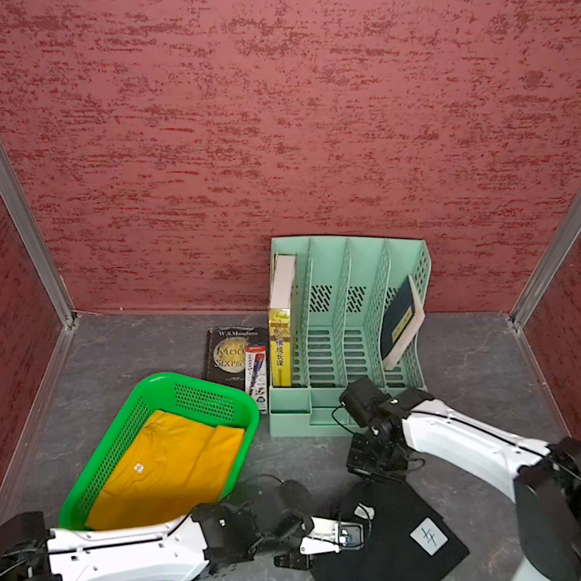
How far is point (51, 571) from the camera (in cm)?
44.1
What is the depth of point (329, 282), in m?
1.096
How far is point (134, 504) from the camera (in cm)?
87.6
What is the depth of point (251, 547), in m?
0.605
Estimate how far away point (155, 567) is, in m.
0.515
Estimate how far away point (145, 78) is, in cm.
82.6
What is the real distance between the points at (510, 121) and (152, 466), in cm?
94.3
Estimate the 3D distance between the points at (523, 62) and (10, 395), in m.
1.174
